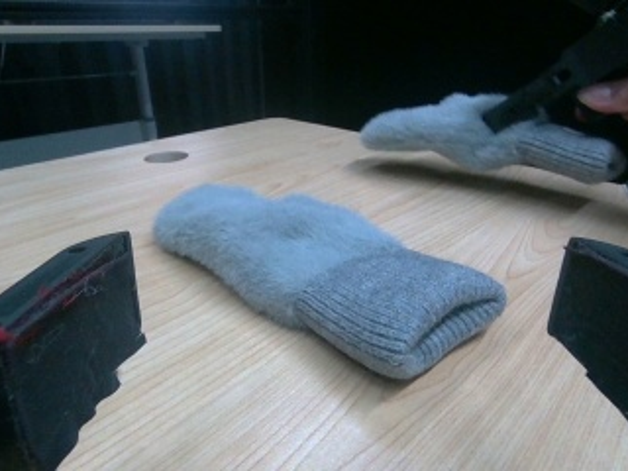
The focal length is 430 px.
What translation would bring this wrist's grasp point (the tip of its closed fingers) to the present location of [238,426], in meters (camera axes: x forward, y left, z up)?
(0.044, 0.036, -0.065)

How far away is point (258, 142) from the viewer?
1.804 feet

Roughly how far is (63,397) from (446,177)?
406 mm

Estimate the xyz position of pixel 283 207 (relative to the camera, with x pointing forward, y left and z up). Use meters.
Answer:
(0.265, 0.019, 0.018)

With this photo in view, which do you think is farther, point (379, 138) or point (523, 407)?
point (379, 138)

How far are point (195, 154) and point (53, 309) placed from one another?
460 millimetres

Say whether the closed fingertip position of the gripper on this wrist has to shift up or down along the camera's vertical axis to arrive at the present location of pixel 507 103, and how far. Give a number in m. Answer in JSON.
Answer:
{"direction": "up", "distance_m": 0.113}

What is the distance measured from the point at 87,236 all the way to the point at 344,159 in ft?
0.907

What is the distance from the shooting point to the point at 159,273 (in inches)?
10.03

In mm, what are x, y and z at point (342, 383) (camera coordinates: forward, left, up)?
(177, -12, -62)

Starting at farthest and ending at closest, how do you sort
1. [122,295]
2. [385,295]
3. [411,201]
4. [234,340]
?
[411,201]
[234,340]
[385,295]
[122,295]

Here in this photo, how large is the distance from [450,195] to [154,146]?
0.371 metres

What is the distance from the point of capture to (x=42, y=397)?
60 mm

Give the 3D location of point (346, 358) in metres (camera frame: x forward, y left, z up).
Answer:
(0.190, -0.014, -0.055)

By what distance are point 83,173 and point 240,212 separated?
26.6cm

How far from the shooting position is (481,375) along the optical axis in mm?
181

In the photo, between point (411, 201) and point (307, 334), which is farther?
point (411, 201)

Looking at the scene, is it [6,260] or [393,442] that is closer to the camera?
[393,442]

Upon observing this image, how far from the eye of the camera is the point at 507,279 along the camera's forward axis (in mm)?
250

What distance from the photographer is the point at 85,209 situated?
1.142ft

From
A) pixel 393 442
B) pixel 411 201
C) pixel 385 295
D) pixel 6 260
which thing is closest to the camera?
pixel 393 442

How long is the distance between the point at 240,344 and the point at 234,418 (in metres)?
0.043

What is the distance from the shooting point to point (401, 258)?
0.206m

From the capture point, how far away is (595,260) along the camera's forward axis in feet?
0.268

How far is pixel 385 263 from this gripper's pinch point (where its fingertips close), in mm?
92

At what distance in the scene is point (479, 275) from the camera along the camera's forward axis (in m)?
0.193

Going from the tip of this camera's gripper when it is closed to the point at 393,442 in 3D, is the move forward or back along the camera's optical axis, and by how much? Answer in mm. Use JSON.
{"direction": "forward", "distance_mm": 38}
